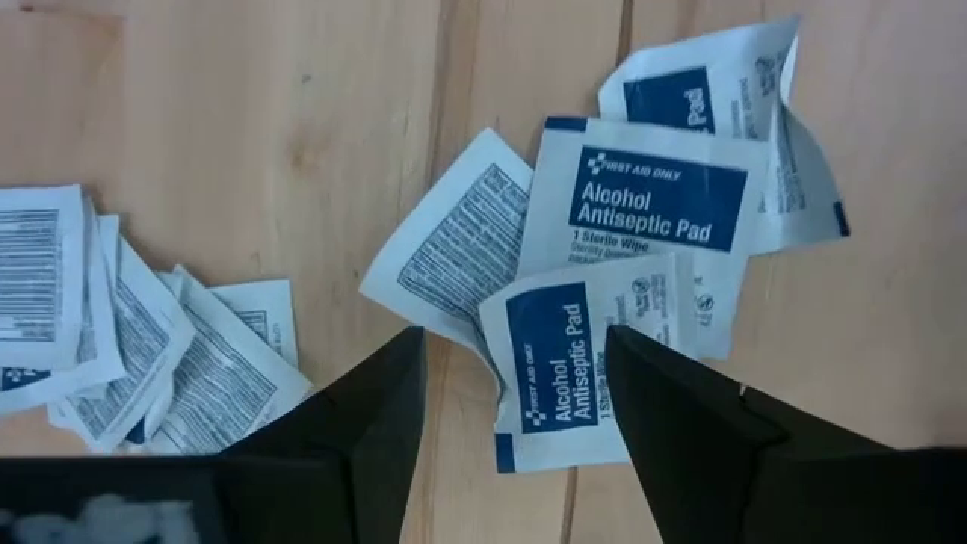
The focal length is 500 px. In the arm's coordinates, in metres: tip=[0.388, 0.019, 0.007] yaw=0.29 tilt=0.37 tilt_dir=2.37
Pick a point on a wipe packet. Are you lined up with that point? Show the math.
Wipe packet: pixel (549, 316)
Where the gripper would land: (530, 349)
Offset right in the image ~ 0.004 m
Offset up in the image ~ 0.008 m
Image right, in the arm's axes = (cos(yaw), sin(yaw)) = (cos(0.29), sin(0.29)) = (0.958, 0.286)
Image up, in the arm's axes = (-sin(yaw), cos(yaw)) = (-0.286, 0.958)
Move = offset right * image right + offset up * image up = 0.004 * (0.958, 0.286) + 0.008 * (-0.286, 0.958) = (0.002, 0.009) m
Target = tip + move = (0.388, 0.019) + (0.002, 0.009) = (0.390, 0.028) m
Length of the move = sqrt(0.002**2 + 0.009**2) = 0.009 m
Lined up (within 0.02 m)? 0.009 < 0.02, so yes
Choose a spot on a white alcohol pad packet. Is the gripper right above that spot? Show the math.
White alcohol pad packet: pixel (645, 188)
Where the gripper would land: (530, 349)
Offset right in the image ~ 0.026 m
Offset up in the image ~ 0.038 m
Image right, in the arm's axes = (cos(yaw), sin(yaw)) = (cos(0.29), sin(0.29)) = (0.958, 0.286)
Image up, in the arm's axes = (-sin(yaw), cos(yaw)) = (-0.286, 0.958)
Move = offset right * image right + offset up * image up = 0.026 * (0.958, 0.286) + 0.038 * (-0.286, 0.958) = (0.014, 0.044) m
Target = tip + move = (0.388, 0.019) + (0.014, 0.044) = (0.402, 0.063) m
Length of the move = sqrt(0.014**2 + 0.044**2) = 0.046 m
Lined up (within 0.02 m)? 0.046 >= 0.02, so no
